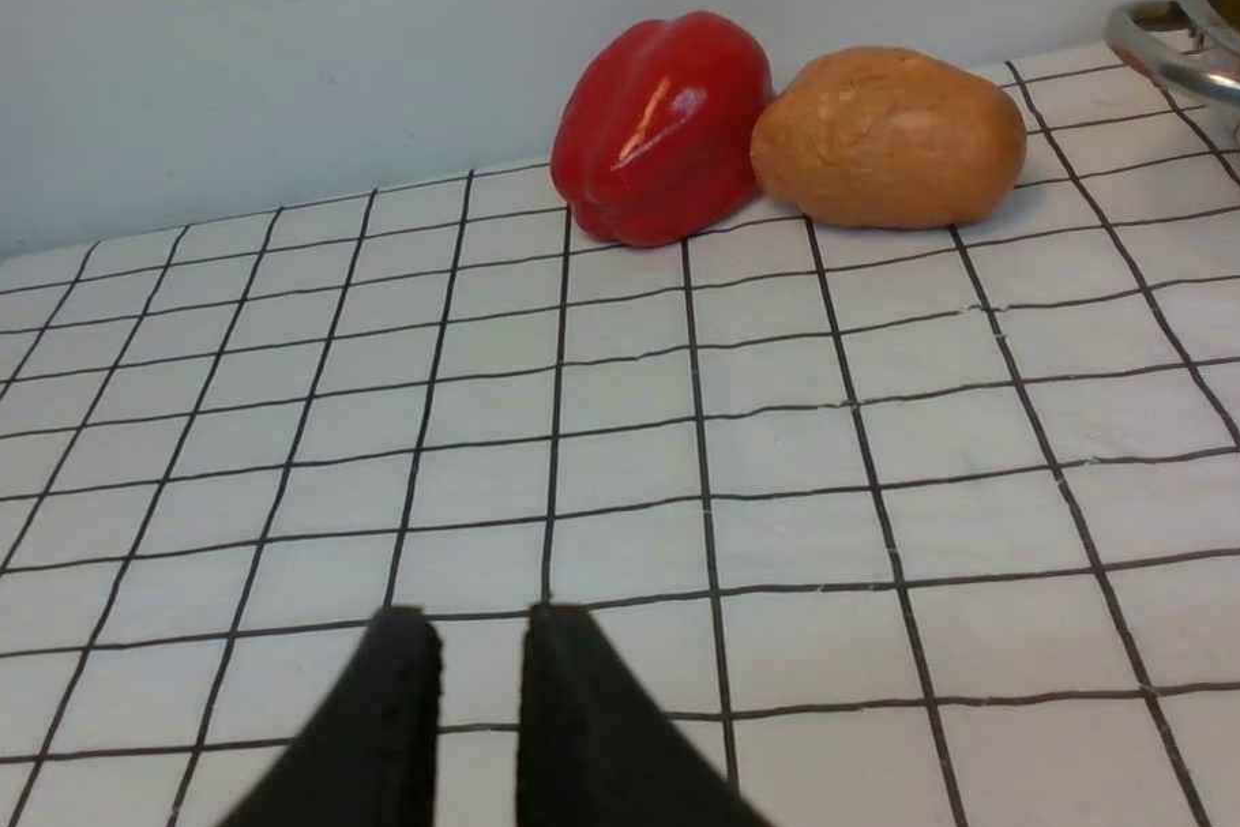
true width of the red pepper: 7.1 cm.
